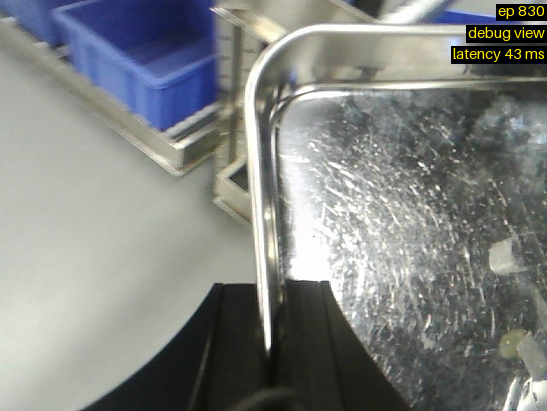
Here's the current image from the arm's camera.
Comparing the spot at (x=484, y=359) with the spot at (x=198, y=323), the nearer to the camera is the spot at (x=198, y=323).
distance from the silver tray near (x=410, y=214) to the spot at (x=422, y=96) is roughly 64 mm
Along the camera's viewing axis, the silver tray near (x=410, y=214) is 157 mm out.
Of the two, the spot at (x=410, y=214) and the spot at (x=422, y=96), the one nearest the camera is the spot at (x=410, y=214).
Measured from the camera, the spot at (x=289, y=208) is 150 mm away.
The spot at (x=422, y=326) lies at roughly 147 mm from the camera.
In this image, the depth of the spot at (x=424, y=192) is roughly 160 mm.
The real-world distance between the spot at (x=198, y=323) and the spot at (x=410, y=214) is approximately 97 mm.
